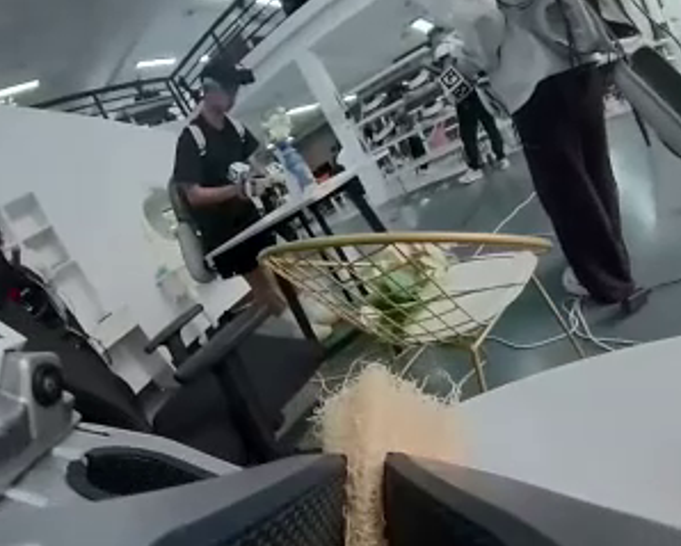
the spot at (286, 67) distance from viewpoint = 14.0ft.
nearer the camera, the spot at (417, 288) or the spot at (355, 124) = The spot at (417, 288).
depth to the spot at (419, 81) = 13.0ft.
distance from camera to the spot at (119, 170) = 9.5ft.
